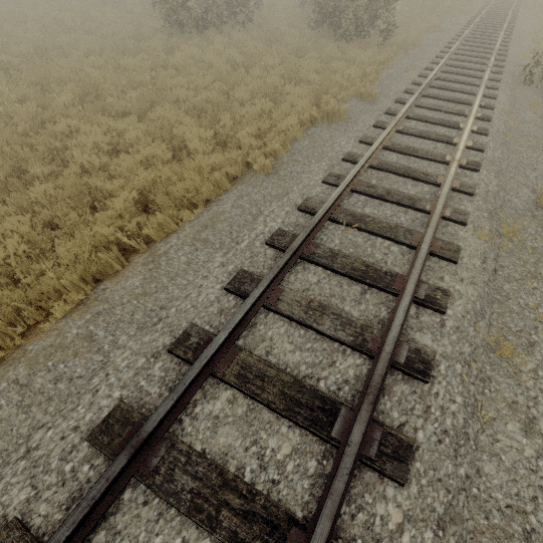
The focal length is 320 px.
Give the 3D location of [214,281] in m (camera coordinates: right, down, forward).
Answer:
(-0.72, 0.13, 4.15)

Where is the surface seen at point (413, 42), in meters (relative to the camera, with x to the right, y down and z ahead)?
(6.68, -10.76, 14.85)

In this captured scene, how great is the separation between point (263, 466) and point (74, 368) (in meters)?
2.23

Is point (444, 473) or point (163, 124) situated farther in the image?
point (163, 124)

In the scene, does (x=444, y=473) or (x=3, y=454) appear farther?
(x=3, y=454)

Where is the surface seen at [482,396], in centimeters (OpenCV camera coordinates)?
(218, 130, 321)

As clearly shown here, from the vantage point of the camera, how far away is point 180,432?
2.88m

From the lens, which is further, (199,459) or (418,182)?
(418,182)

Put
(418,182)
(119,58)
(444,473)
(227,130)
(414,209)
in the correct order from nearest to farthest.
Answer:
(444,473), (414,209), (418,182), (227,130), (119,58)

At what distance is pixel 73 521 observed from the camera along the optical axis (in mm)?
2268

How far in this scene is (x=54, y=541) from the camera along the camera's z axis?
219 centimetres

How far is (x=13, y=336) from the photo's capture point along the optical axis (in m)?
4.24

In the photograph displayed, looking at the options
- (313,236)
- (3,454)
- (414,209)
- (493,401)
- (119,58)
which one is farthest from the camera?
(119,58)

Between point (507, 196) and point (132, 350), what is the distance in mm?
6752

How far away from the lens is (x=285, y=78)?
10918mm

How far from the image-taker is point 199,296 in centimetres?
398

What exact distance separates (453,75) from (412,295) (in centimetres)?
1097

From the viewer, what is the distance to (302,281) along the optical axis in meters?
4.13

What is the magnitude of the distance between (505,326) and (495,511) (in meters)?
2.08

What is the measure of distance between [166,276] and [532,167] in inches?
305

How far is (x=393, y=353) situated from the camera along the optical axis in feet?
10.9

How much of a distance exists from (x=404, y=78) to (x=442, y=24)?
13.1 metres

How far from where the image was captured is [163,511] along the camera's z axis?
2486 mm
